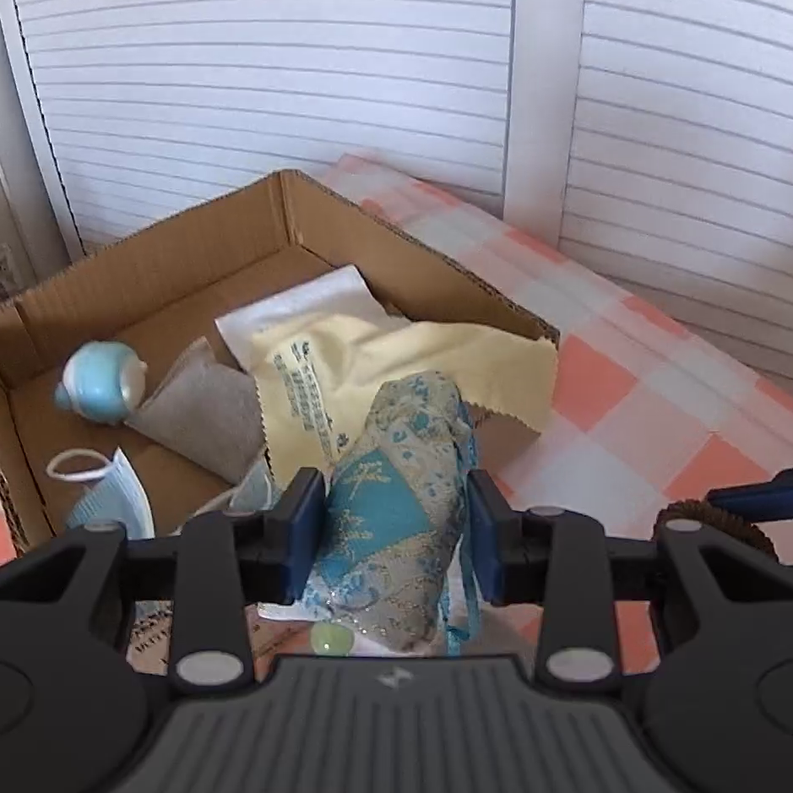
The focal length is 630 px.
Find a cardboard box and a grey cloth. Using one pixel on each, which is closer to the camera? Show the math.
Cardboard box: at (155, 290), depth ≈ 40.4 cm
Grey cloth: at (202, 413), depth ≈ 31.3 cm
Compare the depths: 31.3 < 40.4
Closer to the camera: grey cloth
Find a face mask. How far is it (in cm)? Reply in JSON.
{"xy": [117, 496], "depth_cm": 25.3}
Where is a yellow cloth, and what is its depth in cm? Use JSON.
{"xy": [319, 374], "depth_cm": 31.7}
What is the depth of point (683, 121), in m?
0.40
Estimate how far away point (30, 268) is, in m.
0.93
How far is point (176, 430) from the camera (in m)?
0.31
